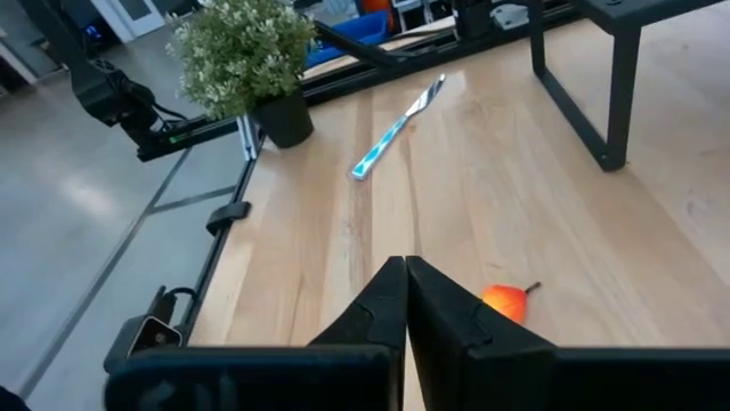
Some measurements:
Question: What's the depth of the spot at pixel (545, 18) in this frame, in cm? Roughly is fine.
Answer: 52cm

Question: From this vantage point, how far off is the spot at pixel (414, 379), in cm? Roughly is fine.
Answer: 25cm

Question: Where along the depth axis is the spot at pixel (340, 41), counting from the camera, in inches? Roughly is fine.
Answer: 22in

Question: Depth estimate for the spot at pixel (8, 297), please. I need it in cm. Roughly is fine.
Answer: 221cm

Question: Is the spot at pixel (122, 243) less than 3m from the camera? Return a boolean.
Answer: true

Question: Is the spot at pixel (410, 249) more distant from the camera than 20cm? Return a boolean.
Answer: true

